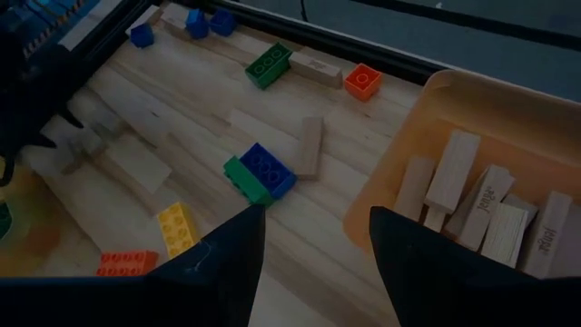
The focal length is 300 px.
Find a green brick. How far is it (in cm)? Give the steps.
Pixel: (267, 68)
Edges: (252, 81), (288, 50)
Span in pixels = √((288 - 252)² + (81 - 50)²) = 48 px
Physical span ≈ 6.8 cm
Depth = focal length · physical span / span in pixels = 300 · 6.8 / 48 = 42.5 cm
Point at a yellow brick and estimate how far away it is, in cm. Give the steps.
Pixel: (174, 218)
Edges: (162, 234), (193, 224)
Span in pixels = √((193 - 162)² + (234 - 224)²) = 33 px
Physical span ≈ 3.6 cm
Depth = focal length · physical span / span in pixels = 300 · 3.6 / 33 = 32.7 cm
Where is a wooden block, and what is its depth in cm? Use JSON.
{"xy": [442, 196], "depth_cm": 25.4}
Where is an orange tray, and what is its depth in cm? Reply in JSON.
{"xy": [525, 122], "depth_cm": 27.7}
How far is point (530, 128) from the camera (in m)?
0.277
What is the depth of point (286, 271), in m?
0.303
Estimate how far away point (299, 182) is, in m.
0.340
